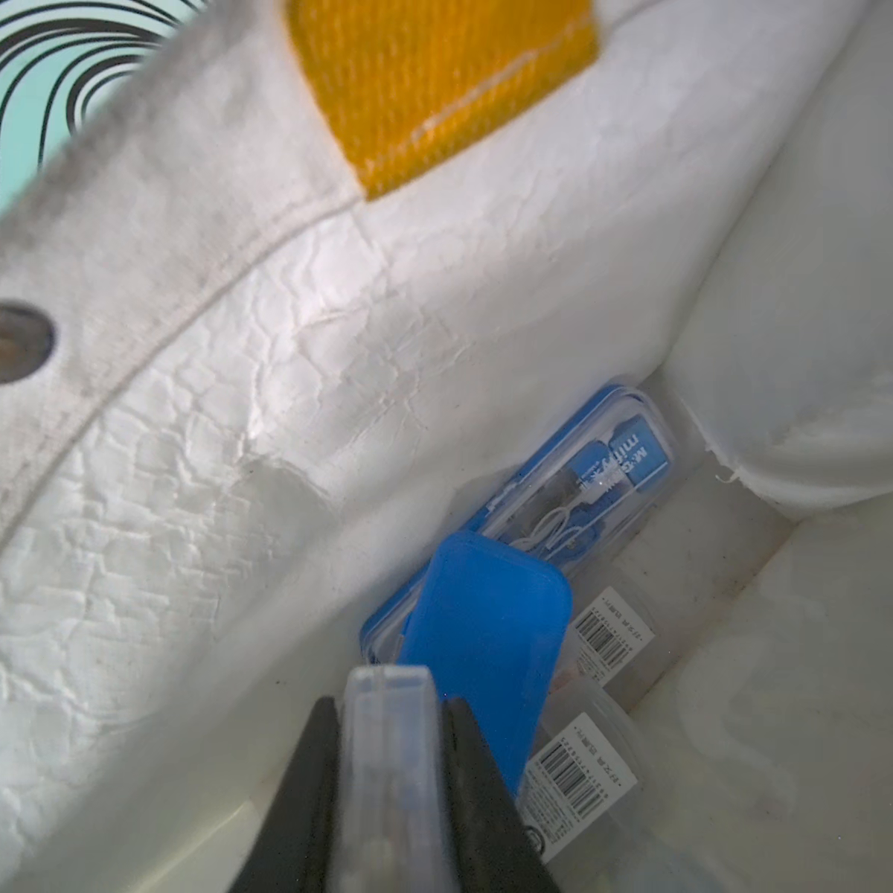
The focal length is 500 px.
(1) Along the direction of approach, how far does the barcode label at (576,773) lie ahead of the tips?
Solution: 3.7 cm
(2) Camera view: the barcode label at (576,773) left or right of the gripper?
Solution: Right
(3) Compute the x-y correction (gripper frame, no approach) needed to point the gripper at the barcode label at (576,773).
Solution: Right: 6.2 cm and down: 7.2 cm
